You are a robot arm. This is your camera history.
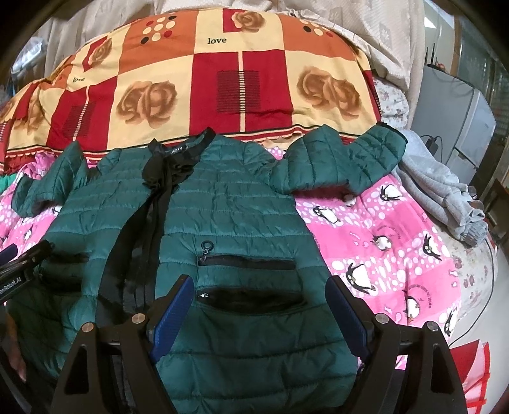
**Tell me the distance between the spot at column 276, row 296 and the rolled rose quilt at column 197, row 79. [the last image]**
0.547 meters

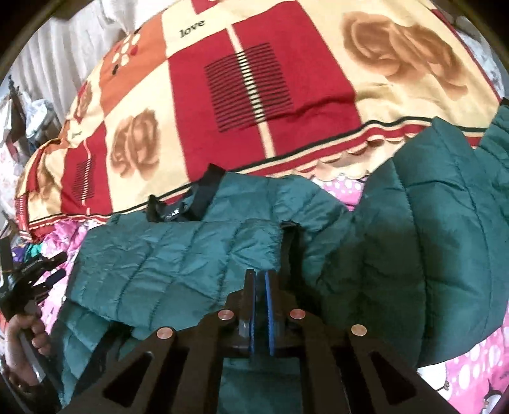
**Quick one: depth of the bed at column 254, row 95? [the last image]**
0.231 meters

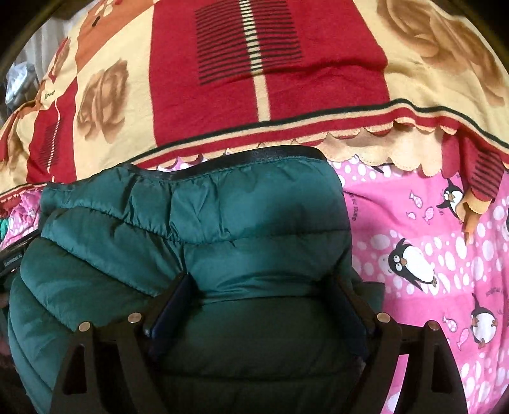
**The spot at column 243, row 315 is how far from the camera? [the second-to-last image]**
0.080 meters

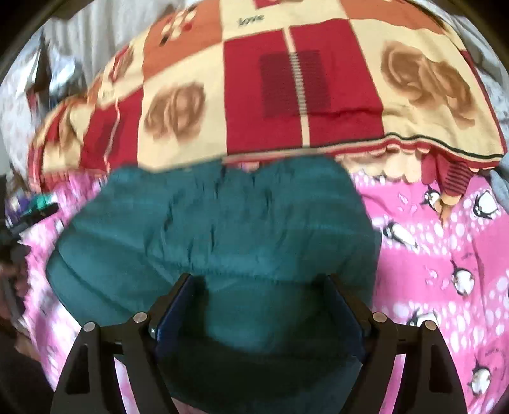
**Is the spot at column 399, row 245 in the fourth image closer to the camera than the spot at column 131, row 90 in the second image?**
Yes

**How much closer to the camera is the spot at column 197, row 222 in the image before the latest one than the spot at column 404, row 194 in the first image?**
0.205 meters

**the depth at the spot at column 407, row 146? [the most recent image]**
0.220 meters

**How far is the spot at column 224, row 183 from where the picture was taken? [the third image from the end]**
0.263 meters

